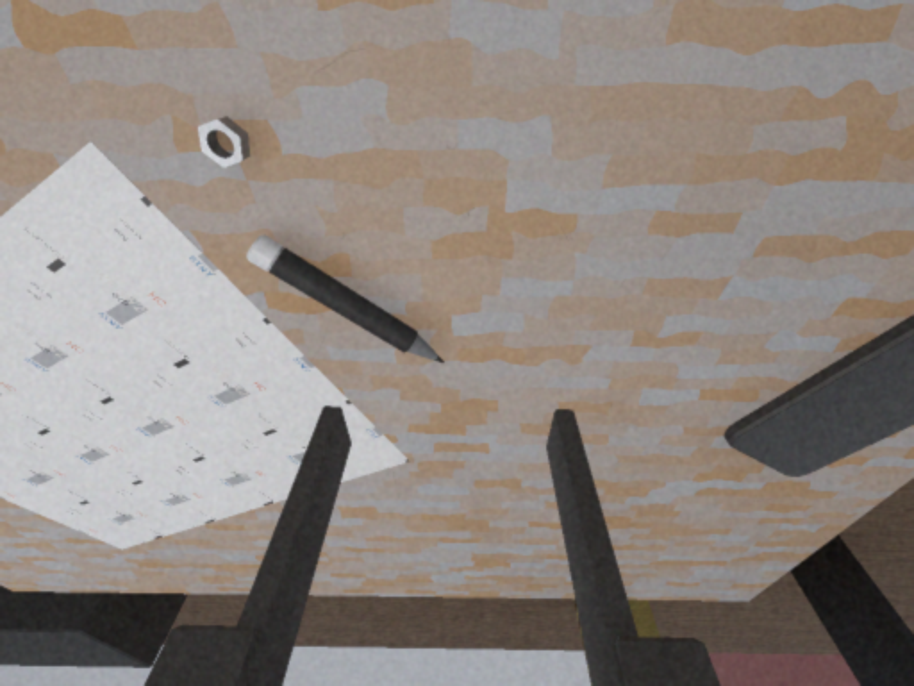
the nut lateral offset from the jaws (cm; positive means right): -8.0
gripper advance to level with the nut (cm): 6.0
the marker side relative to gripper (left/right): left
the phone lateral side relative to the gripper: right
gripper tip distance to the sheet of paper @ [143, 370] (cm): 17.8
